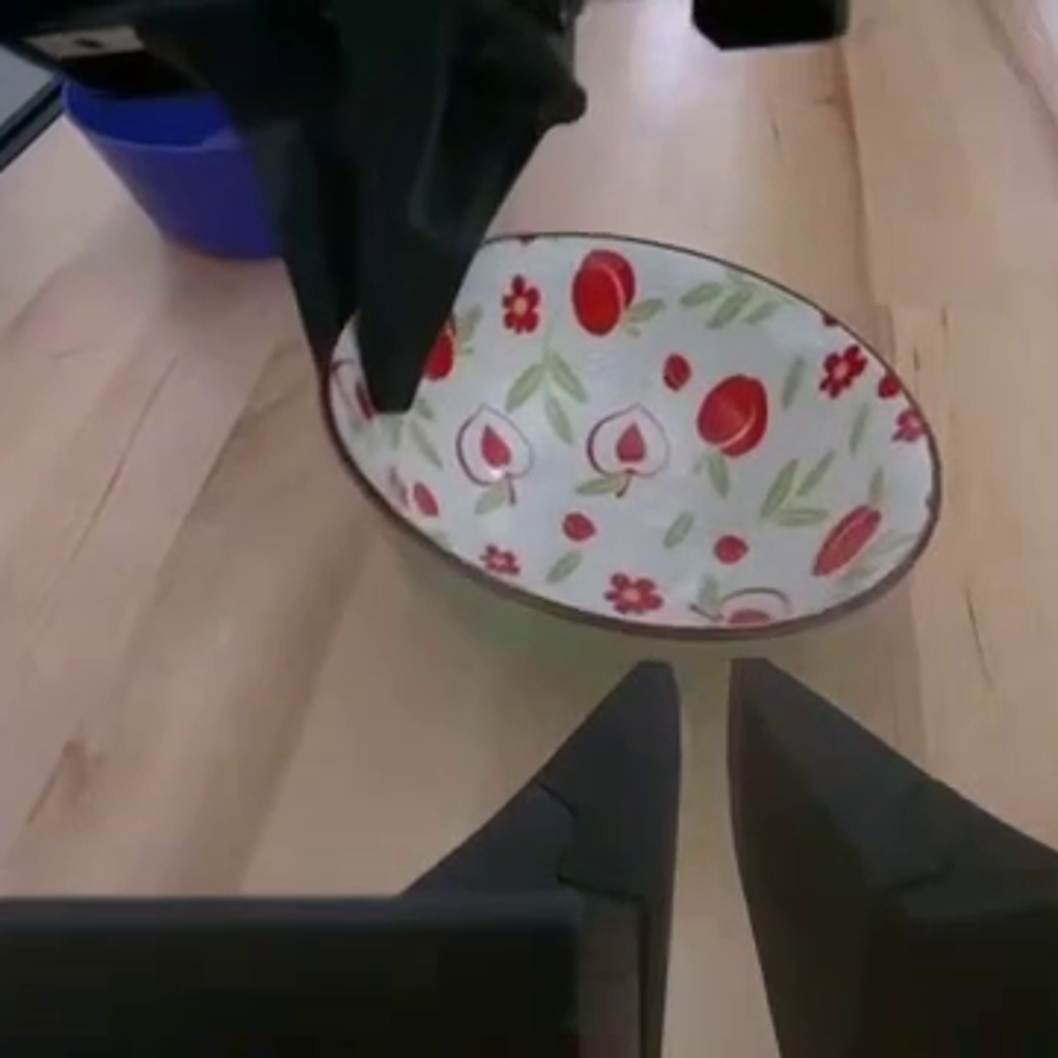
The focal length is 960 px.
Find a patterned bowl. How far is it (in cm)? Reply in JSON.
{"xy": [662, 456], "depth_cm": 22.5}
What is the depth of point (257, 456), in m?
0.26
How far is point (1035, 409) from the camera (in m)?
0.27
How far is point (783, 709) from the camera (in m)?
0.09
